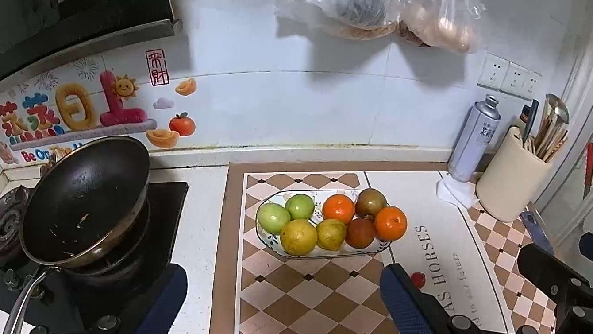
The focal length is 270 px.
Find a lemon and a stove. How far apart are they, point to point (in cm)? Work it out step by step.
Lemon: pixel (298, 236), depth ≈ 43.5 cm
Stove: pixel (64, 304), depth ≈ 37.2 cm
Difference in the image plane ≈ 48.0 cm
Depth difference = 43.5 − 37.2 = 6.3 cm
Straight-line distance = √(difference in the image plane² + depth difference²) = √(48.0² + 6.3²) = 48.4 cm
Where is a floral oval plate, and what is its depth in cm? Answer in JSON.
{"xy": [318, 196], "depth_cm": 56.1}
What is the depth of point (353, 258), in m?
0.480
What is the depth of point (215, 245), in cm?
49.8
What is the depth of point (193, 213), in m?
0.549
